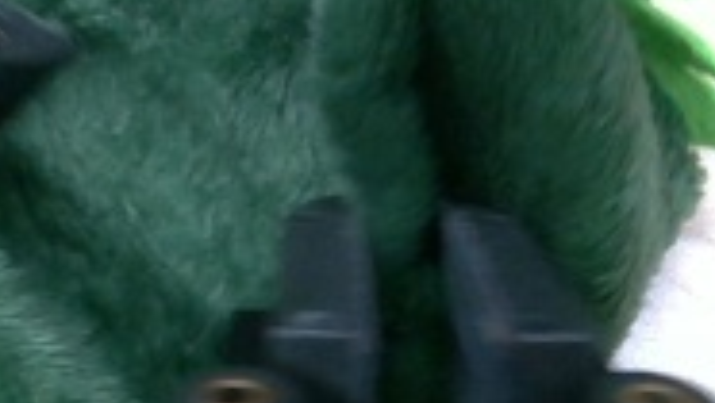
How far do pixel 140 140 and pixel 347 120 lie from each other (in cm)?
2.5

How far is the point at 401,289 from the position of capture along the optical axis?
9.4cm

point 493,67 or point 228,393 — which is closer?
point 228,393

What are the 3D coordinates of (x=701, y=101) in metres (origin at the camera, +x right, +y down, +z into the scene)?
(0.044, -0.013, 0.109)

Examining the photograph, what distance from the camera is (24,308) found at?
92 millimetres

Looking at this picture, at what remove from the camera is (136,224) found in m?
0.095

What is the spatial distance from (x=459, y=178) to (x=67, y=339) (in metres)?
0.047

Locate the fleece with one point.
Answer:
(132, 186)

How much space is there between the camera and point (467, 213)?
0.302 feet

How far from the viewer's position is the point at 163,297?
0.092m

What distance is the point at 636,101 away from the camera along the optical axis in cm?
8.8

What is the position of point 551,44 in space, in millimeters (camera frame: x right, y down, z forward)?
(19, -16, 84)

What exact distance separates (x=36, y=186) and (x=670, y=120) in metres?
0.083

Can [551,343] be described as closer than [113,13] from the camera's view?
Yes

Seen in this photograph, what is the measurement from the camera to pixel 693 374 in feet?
0.391

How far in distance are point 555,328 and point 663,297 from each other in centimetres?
5.8

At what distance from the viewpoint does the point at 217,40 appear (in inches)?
4.04
